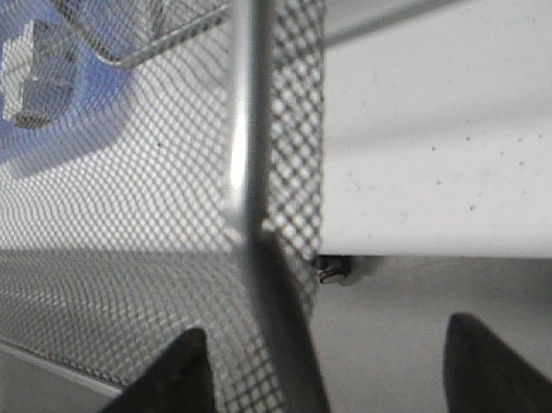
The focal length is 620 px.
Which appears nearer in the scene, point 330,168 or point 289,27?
point 289,27

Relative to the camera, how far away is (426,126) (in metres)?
0.214

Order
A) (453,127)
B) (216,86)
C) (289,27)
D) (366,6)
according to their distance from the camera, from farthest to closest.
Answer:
1. (216,86)
2. (366,6)
3. (453,127)
4. (289,27)

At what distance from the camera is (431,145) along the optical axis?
212 mm

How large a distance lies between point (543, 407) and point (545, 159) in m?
0.119

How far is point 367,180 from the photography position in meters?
0.234

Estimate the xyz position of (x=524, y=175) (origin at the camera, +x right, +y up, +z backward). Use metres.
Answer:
(0.076, 0.009, -0.185)

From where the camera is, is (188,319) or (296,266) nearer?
(296,266)

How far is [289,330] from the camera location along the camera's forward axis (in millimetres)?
80

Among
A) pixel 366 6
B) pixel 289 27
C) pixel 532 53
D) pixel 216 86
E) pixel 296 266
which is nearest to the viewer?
pixel 296 266

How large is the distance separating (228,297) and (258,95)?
0.494 feet

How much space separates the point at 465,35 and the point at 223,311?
12.4cm

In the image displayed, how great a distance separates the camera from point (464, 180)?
20.1 cm

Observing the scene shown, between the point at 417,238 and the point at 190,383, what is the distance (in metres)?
0.134

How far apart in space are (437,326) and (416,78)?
0.904 metres

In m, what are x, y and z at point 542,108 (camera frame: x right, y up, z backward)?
(0.080, 0.029, -0.182)

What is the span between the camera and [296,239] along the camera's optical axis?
8.6cm

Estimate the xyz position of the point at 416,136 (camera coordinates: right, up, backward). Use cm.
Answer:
(5.0, 2.5, -21.8)

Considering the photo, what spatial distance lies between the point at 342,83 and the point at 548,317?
2.557 ft

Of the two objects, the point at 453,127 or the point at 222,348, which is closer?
the point at 222,348

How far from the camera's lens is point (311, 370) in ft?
0.287

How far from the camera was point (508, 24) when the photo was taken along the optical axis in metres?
0.193

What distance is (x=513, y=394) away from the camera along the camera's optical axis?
82mm
